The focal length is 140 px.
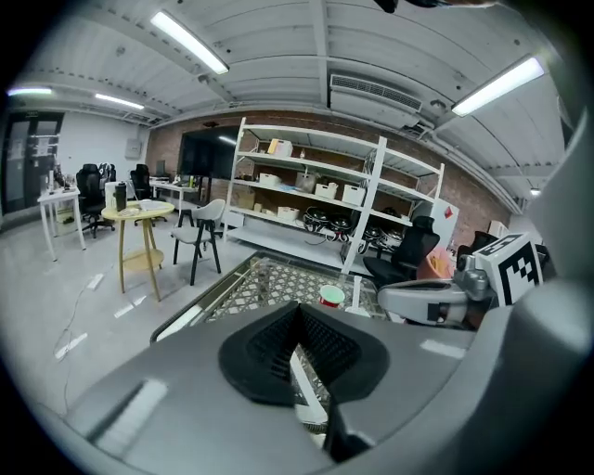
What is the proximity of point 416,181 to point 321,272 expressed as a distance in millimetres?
2659

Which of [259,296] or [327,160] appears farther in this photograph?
[327,160]

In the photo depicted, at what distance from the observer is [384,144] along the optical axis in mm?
1419

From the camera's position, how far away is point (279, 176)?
240.1 centimetres

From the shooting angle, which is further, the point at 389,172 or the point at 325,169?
the point at 389,172

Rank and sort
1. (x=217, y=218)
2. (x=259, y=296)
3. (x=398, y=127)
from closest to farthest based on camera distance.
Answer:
(x=259, y=296)
(x=217, y=218)
(x=398, y=127)

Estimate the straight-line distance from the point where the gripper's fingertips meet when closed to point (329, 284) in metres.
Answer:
0.533

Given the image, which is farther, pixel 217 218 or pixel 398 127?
pixel 398 127

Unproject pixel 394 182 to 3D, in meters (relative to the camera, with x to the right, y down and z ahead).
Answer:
(1.731, -0.930, 2.062)

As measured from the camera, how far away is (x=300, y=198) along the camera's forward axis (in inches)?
96.60

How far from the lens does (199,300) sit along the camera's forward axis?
0.333 meters

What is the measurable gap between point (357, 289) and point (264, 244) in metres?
1.838

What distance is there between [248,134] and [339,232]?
250.8 cm

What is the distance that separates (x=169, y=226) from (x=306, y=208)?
2654 mm

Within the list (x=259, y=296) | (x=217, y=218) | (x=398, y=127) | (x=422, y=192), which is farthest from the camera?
(x=422, y=192)

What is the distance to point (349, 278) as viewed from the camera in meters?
0.667

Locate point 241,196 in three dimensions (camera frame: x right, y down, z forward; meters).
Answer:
(-0.818, -0.599, 2.016)

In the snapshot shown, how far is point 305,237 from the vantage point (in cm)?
259.6

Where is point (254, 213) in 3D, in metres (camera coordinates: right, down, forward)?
(-0.600, -0.320, 2.005)

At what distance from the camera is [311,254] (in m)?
2.110

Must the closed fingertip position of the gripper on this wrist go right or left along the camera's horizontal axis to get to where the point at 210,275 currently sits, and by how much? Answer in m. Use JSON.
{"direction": "left", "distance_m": 0.937}

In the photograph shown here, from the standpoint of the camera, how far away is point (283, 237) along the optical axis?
2505 millimetres

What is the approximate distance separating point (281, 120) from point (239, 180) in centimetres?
147.0

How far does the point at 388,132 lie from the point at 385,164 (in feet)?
2.140

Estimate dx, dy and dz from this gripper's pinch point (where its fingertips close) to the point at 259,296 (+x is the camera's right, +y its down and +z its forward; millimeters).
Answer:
(-129, 151, 330)

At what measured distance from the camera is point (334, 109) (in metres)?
1.836

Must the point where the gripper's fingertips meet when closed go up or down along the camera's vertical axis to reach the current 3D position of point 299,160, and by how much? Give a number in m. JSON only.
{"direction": "up", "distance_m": 1.020}
